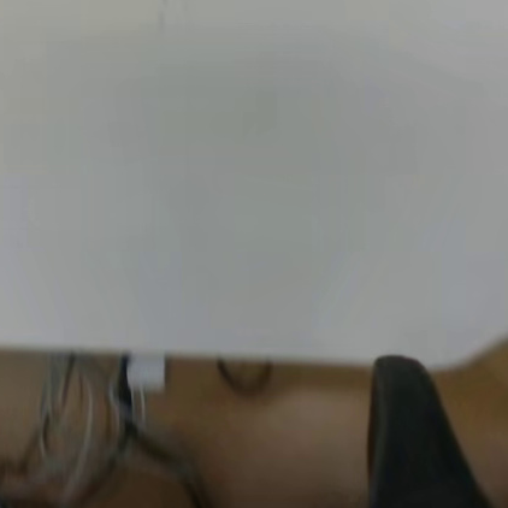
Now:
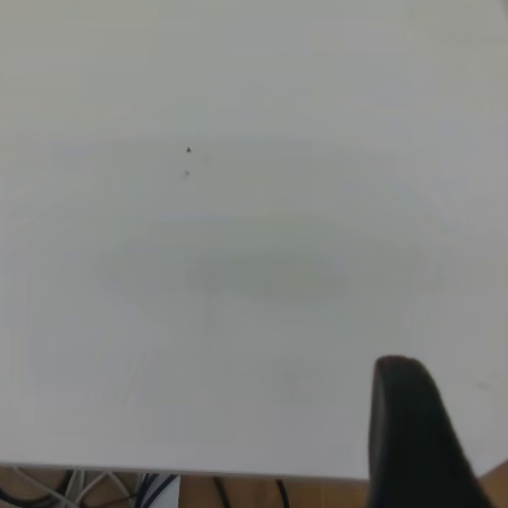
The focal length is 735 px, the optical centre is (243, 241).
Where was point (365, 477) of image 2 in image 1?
[346, 360]
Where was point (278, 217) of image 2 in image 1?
[262, 87]
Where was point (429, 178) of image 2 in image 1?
[427, 42]
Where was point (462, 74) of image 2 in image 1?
out of view
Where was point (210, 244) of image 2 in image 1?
[187, 118]
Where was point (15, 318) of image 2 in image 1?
out of view
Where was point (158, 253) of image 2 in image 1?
[131, 128]
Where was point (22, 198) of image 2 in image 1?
out of view
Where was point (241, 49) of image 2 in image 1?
out of view
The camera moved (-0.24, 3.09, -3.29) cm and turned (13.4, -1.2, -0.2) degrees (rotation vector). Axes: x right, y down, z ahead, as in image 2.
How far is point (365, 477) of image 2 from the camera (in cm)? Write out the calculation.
Same point in image 1: (346, 360)
Lens distortion: small
Corrected for the turn = (346, 360) rotated by (-13.4, 1.2, 0.2) degrees = (369, 548)
Parallax in y = 548 - 477 = 71 px
Pixels from centre = 548 - 241 = 307 px
Depth = (focal length * move down - pixels from centre * move ahead) / parallax = (735 * 3.09 - 307 * (-3.29)) / 71 = (2271.15 - (-1010.03)) / 71 = 3281.18 / 71 = 46.2 cm
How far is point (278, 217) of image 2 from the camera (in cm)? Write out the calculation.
Same point in image 1: (262, 87)
Lens distortion: small
Corrected for the turn = (262, 87) rotated by (-13.4, 1.2, 0.2) degrees = (277, 261)
Parallax in y = 261 - 217 = 44 px
Pixels from centre = 261 - 241 = 20 px
Depth = (focal length * move down - pixels from centre * move ahead) / parallax = (735 * 3.09 - 20 * (-3.29)) / 44 = (2271.15 - (-65.8)) / 44 = 2336.95 / 44 = 53.1 cm
